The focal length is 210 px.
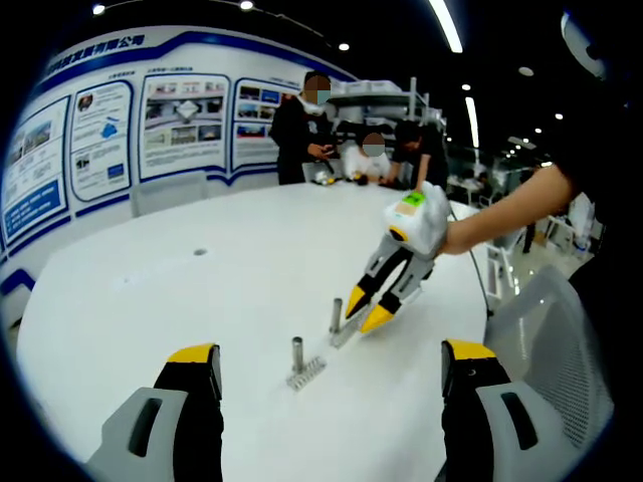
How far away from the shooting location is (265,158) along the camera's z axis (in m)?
2.348

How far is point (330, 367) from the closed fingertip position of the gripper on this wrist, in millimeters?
149

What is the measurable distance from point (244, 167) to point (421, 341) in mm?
2431

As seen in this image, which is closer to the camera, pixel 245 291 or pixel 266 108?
pixel 245 291

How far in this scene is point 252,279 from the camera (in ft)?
1.267

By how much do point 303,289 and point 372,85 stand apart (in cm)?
272.0

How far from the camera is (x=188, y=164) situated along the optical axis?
165.6 cm

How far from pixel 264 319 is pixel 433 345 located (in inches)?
10.08

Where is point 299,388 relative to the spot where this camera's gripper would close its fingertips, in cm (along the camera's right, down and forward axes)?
(-3.4, 10.3, 8.6)

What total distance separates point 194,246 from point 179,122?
179.9 cm

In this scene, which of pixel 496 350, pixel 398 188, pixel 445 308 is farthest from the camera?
pixel 398 188

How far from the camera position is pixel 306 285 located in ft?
1.266

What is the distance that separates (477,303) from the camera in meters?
0.346

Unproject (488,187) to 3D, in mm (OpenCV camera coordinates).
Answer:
(3290, -1193, 3297)

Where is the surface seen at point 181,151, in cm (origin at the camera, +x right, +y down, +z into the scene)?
(-138.8, -90.5, 153.8)

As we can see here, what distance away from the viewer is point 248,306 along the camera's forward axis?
12.55 inches

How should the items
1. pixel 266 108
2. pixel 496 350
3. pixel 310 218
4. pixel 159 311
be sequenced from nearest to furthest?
pixel 496 350 < pixel 159 311 < pixel 310 218 < pixel 266 108

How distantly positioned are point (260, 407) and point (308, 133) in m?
1.558

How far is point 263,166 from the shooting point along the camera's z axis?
237.4 centimetres

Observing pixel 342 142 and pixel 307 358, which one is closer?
pixel 307 358

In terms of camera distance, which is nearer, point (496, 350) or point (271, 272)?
point (496, 350)

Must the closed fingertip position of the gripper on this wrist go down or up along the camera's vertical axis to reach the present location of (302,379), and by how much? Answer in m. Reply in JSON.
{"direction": "down", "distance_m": 0.097}

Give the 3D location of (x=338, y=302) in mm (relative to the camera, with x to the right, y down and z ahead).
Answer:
(14, 72, 265)

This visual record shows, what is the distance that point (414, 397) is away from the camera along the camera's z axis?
18.9cm

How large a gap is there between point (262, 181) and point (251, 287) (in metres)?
2.350

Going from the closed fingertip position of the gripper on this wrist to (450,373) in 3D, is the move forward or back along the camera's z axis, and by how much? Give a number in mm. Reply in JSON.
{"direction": "back", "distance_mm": 45}

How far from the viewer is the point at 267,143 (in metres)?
2.272
